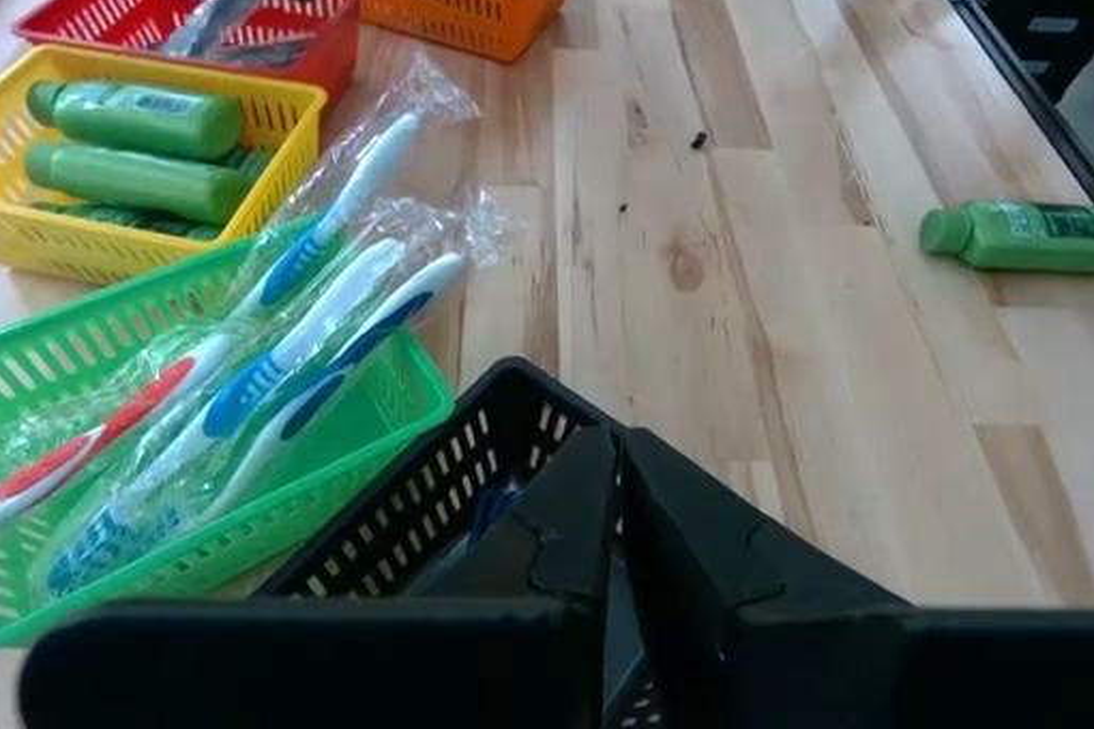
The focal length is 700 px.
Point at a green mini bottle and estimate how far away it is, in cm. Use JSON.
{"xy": [121, 179], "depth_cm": 32.2}
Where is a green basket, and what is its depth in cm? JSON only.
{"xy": [5, 374], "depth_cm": 26.6}
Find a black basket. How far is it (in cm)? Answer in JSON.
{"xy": [520, 410], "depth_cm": 25.6}
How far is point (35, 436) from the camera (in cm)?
23.1
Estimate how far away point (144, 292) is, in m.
0.28
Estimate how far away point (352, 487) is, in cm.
24.8
